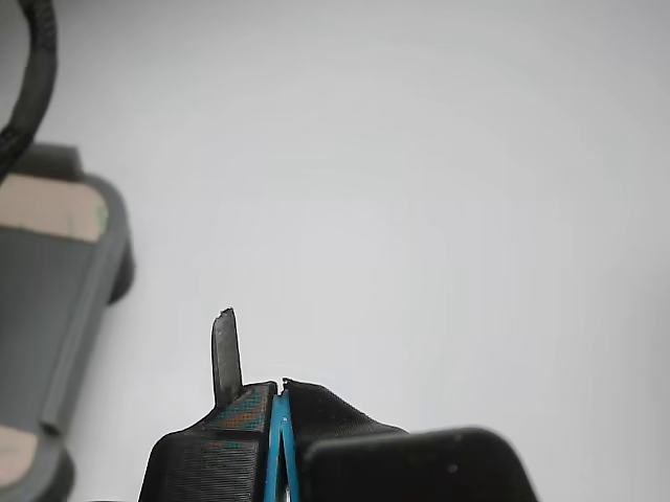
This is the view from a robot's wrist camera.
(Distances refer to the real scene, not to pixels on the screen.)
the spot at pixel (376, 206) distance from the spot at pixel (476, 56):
5.8 inches.
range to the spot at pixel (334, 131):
16.2 inches.
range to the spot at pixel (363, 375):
13.8 inches.
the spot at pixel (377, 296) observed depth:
14.6 inches.
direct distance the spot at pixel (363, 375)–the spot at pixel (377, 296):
1.7 inches.
